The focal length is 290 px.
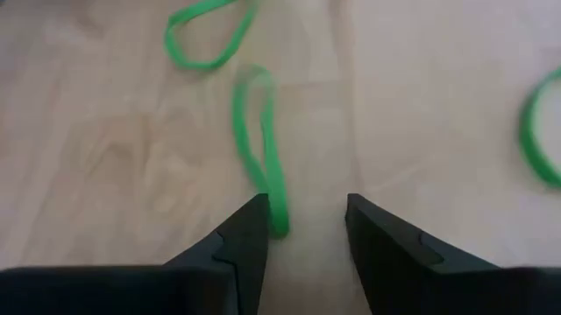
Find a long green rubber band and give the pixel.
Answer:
[264, 157]

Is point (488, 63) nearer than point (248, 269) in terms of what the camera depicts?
No

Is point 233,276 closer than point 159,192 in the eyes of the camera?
Yes

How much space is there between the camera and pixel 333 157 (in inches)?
4.78

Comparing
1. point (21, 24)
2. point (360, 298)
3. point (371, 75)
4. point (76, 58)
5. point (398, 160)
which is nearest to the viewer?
point (360, 298)

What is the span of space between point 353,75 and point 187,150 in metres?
0.087

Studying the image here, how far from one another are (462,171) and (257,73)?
0.104m

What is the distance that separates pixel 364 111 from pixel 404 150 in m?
0.025

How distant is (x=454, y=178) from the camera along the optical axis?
0.364 feet

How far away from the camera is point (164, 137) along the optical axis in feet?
0.448

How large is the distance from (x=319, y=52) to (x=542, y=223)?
0.118 metres

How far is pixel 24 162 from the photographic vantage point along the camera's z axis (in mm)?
141

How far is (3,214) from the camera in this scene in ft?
0.421

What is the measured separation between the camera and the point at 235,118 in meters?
0.136

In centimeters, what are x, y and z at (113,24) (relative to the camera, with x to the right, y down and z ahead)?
(-10.9, -8.8, 18.3)

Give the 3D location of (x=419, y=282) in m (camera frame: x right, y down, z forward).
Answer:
(0.029, 0.026, 0.061)

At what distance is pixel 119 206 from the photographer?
0.123 metres

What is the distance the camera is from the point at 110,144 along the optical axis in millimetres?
139
